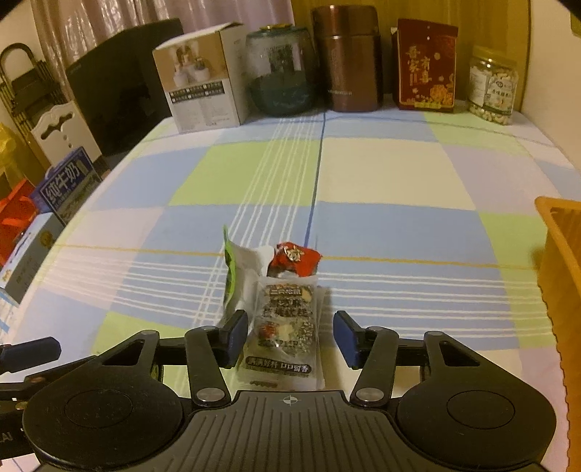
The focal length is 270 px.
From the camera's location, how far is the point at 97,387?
5.0 centimetres

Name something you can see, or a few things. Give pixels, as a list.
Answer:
- crinkly clear snack packet (285, 329)

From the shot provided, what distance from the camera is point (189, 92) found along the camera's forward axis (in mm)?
387

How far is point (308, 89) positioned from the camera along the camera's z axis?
39.7 cm

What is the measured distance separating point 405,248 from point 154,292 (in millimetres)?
223

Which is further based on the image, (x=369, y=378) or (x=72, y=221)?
(x=72, y=221)

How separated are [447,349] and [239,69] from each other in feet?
1.56

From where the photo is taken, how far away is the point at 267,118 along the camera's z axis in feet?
1.43

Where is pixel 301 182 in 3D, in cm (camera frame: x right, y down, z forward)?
(1.4, -7.8, 29.7)

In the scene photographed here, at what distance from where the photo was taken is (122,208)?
1.073ft

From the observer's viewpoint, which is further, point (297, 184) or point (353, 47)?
point (353, 47)

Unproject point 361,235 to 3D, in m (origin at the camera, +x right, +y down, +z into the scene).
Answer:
(0.064, -0.014, 0.231)

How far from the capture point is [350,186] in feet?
0.91

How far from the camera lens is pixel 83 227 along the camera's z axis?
31.8 centimetres

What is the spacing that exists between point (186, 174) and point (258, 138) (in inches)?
4.81

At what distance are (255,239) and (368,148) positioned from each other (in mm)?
199

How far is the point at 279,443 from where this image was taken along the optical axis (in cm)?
4.4

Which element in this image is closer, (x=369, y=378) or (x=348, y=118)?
(x=369, y=378)
